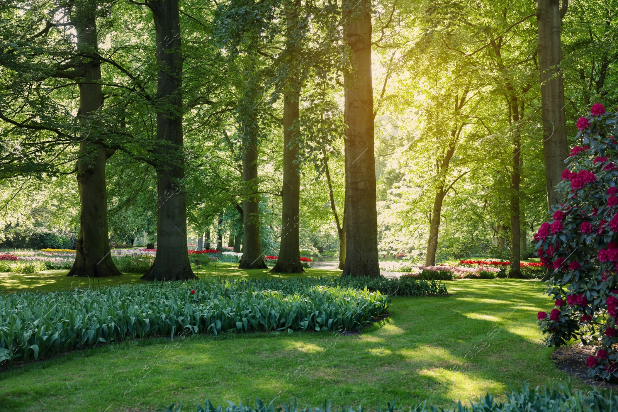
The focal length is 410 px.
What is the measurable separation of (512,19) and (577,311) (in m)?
14.2

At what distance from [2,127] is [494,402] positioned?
47.8ft

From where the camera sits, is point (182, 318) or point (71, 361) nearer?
point (71, 361)

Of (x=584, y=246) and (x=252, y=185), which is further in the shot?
(x=252, y=185)

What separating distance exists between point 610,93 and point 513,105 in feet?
12.8

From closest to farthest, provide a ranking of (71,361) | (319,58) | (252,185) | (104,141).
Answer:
(71,361)
(319,58)
(104,141)
(252,185)

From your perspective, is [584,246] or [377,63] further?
[377,63]

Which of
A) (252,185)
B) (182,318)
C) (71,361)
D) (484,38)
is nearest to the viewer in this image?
(71,361)

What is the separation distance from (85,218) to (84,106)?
145 inches

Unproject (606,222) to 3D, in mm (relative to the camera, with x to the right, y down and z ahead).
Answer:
(2770, 151, 3855)

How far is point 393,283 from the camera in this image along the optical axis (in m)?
9.87

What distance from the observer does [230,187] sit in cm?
1680

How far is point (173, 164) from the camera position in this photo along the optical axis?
41.1 feet

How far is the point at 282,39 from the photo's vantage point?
18094 millimetres

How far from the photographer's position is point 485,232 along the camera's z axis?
24.3 meters

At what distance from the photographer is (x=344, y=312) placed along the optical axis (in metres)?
6.47

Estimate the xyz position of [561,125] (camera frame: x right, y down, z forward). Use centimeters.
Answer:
(616, -196, 1012)

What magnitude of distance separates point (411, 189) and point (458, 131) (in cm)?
377

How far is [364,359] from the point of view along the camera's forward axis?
4.93 metres

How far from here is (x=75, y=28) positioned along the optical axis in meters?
13.0

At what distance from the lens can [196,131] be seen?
16.9 metres

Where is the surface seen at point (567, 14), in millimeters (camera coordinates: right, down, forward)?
(10024, -7427, 16078)

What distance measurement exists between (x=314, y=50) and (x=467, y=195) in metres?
15.5
